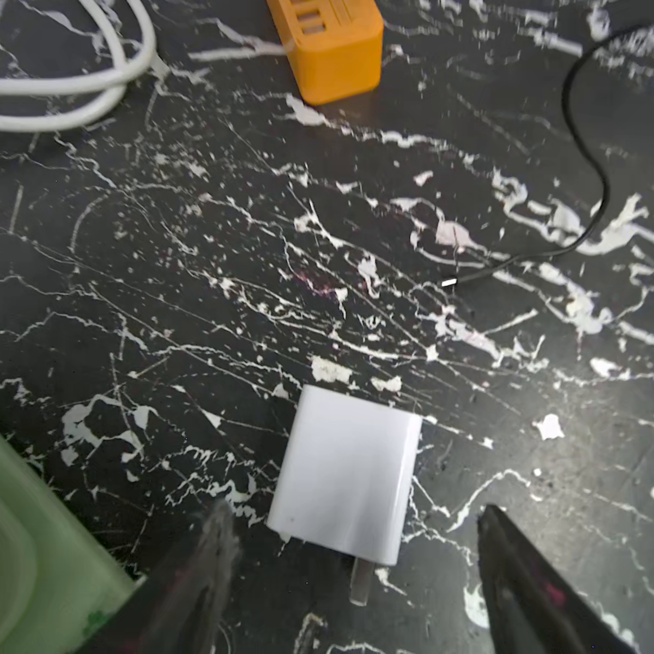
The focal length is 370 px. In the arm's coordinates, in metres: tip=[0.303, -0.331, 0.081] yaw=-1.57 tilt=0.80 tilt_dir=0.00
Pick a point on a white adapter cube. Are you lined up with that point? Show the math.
White adapter cube: pixel (345, 478)
Going straight down, the gripper lands at: (358, 504)
Gap right in the image ~ -0.005 m
Gap up in the image ~ 0.009 m
Image right, in the arm's axes = (cos(yaw), sin(yaw)) = (cos(-1.57), sin(-1.57)) = (0.001, -1.000)
Image up, in the arm's axes = (-sin(yaw), cos(yaw)) = (1.000, 0.001)
Move = gap right * image right + gap up * image up = -0.005 * (0.001, -1.000) + 0.009 * (1.000, 0.001) = (0.009, 0.005) m
Goal = tip + move = (0.303, -0.331) + (0.009, 0.005) = (0.312, -0.326) m
Distance to move = sqrt(0.009**2 + 0.005**2) = 0.010 m
Lined up (within 0.02 m)? 0.010 < 0.02, so yes
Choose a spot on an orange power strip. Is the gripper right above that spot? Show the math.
Orange power strip: pixel (331, 32)
Going straight down, the gripper lands at: (358, 504)
Gap right in the image ~ -0.013 m
Gap up in the image ~ 0.211 m
Image right, in the arm's axes = (cos(yaw), sin(yaw)) = (cos(-1.57), sin(-1.57)) = (0.001, -1.000)
Image up, in the arm's axes = (-sin(yaw), cos(yaw)) = (1.000, 0.001)
Move = gap right * image right + gap up * image up = -0.013 * (0.001, -1.000) + 0.211 * (1.000, 0.001) = (0.211, 0.013) m
Goal = tip + move = (0.303, -0.331) + (0.211, 0.013) = (0.514, -0.318) m
Distance to move = sqrt(0.211**2 + 0.013**2) = 0.211 m
Lined up (within 0.02 m)? 0.211 >= 0.02, so no
